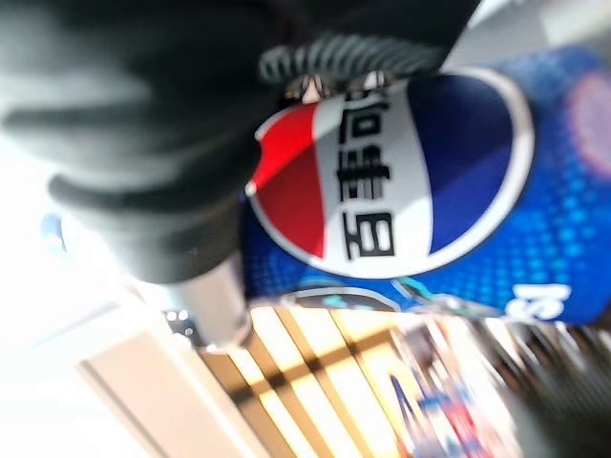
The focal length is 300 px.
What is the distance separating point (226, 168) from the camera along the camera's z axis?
6.3 centimetres

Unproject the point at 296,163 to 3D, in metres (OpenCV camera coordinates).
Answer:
(0.001, -0.023, 0.088)

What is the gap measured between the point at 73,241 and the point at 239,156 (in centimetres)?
7.4

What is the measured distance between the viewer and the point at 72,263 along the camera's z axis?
4.21 inches

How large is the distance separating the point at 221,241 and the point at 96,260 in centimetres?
4.6

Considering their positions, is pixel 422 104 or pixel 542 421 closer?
pixel 422 104

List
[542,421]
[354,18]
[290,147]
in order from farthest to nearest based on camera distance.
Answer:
[542,421] → [290,147] → [354,18]

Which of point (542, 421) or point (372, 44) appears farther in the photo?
point (542, 421)

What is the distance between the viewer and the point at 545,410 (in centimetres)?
17.9

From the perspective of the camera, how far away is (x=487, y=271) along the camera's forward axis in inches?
3.15

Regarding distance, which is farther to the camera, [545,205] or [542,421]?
[542,421]

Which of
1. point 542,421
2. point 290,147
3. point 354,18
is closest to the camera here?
point 354,18

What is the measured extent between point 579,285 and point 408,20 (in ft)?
0.253

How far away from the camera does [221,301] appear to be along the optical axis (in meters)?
0.086

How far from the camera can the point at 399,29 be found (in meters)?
0.069

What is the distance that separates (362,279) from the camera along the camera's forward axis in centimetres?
8.9

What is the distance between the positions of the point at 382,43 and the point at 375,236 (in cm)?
4.8

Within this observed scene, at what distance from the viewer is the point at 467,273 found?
0.082 metres

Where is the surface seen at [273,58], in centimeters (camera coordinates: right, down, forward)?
(-0.4, -4.1, 6.8)

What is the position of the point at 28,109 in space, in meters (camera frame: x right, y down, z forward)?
(-0.046, -0.024, 0.052)

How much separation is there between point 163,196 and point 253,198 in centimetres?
2.7

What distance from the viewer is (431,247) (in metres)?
0.081
